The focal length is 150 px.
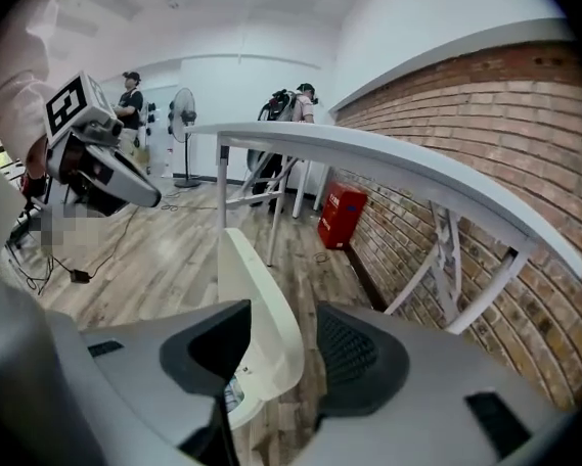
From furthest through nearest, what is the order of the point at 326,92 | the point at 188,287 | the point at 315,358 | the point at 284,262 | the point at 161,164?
the point at 161,164 → the point at 326,92 → the point at 284,262 → the point at 188,287 → the point at 315,358

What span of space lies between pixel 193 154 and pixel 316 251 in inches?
99.17

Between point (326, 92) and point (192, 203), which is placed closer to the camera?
point (192, 203)

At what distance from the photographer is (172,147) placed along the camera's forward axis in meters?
2.106

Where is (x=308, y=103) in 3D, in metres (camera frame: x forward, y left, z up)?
(1.165, -0.175, 1.204)

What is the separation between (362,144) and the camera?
129mm

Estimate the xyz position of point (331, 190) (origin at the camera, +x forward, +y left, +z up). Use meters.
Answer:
(1.357, -0.378, 0.388)

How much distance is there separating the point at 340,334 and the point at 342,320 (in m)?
0.010

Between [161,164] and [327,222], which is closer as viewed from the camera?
[327,222]

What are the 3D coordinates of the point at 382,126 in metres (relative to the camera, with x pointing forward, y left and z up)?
(0.941, -0.713, 0.816)

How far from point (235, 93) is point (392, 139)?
276.1 centimetres

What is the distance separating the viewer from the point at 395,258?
77.6 centimetres

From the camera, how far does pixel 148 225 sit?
41.36 inches

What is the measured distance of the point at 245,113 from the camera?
6.295 feet

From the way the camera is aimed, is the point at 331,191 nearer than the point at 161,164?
Yes

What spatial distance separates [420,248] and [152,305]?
4.366ft

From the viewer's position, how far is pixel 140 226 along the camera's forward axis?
1.006 m

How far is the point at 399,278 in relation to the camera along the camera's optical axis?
720 millimetres

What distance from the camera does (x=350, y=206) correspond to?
1.158 meters

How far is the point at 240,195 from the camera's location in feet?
1.812

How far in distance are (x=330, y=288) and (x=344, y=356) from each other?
94.0 cm

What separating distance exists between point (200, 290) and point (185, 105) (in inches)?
94.56

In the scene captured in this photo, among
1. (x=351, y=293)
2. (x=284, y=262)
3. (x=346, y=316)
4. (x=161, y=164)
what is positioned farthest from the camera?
(x=161, y=164)
